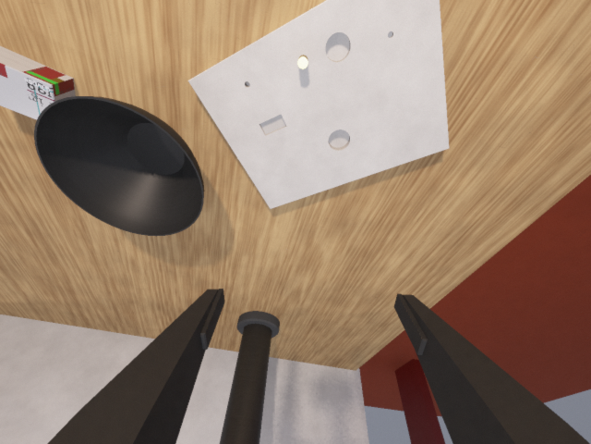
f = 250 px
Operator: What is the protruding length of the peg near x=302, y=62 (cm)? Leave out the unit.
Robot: 1.1
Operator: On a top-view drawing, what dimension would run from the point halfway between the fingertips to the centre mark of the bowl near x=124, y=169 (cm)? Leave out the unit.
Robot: 17.9
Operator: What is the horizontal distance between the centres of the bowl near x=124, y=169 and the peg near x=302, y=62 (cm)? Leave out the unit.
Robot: 19.1
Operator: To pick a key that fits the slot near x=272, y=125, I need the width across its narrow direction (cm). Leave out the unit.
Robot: 1.3
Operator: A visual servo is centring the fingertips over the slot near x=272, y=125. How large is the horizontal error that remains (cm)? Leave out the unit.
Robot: 4.2
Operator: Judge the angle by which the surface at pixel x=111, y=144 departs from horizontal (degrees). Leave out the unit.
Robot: 50
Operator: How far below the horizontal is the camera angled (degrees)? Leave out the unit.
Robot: 49
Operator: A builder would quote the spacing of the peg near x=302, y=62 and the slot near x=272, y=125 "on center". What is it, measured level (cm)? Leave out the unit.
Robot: 6.3
